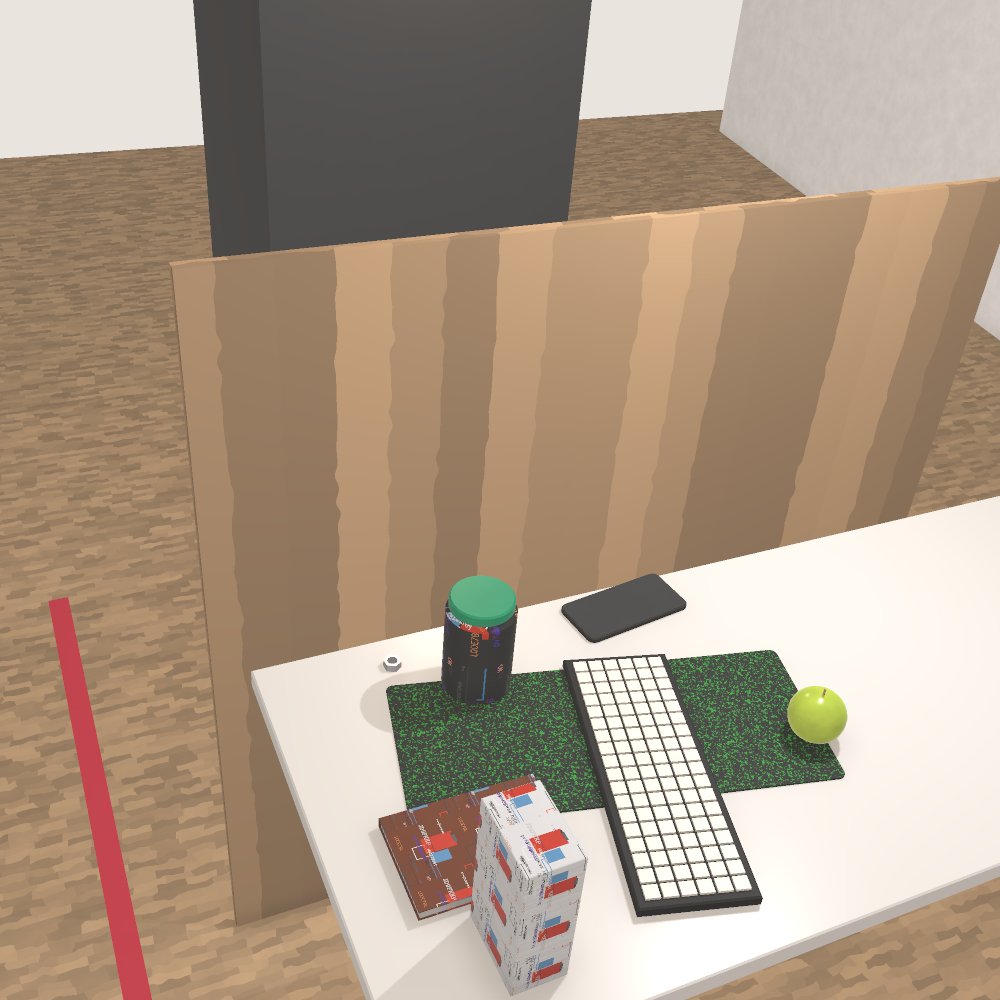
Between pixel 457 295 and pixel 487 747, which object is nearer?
pixel 487 747

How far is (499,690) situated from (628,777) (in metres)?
0.185

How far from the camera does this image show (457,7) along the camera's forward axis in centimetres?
214.3

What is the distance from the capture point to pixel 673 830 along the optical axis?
1226 mm

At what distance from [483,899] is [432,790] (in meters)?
0.190

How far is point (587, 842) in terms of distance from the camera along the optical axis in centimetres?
122.6

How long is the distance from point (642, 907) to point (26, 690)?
1.748 m

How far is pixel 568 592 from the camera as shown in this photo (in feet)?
6.260

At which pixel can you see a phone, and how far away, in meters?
(623,607), 1.529 meters

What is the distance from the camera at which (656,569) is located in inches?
77.37

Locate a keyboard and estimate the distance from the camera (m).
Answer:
(658, 788), 1.271 m

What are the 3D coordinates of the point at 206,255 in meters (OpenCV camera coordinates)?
(-1.083, -0.902, 4.298)

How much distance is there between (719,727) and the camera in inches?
54.04

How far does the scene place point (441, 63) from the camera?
7.187 feet

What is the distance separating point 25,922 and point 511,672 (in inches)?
46.54

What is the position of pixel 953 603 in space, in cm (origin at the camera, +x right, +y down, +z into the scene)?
(62.2, 14.2, 159.9)

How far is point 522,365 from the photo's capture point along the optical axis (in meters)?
1.608

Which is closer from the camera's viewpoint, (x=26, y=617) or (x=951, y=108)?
(x=26, y=617)

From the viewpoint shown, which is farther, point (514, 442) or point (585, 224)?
point (514, 442)
